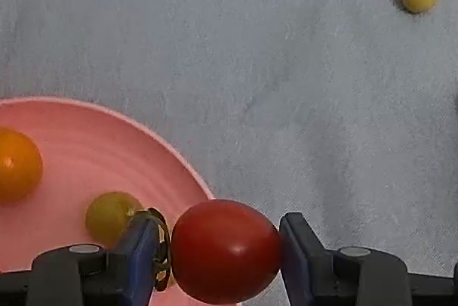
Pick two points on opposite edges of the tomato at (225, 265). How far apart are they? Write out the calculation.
Physical size ≈ 2.6 cm
Opposite edges: (225, 199), (225, 304)
Apparent size = 304 - 199 = 105 px
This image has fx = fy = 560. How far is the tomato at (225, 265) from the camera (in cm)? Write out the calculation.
Distance from the camera = focal length · physical size / apparent size = 560 · 2.6 / 105 = 13.9 cm
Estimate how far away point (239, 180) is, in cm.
30.4
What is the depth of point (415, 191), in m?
0.307
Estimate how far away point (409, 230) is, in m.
0.294
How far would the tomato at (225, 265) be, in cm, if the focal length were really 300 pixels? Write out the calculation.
Distance from the camera = focal length · physical size / apparent size = 300 · 2.6 / 105 = 7.4 cm
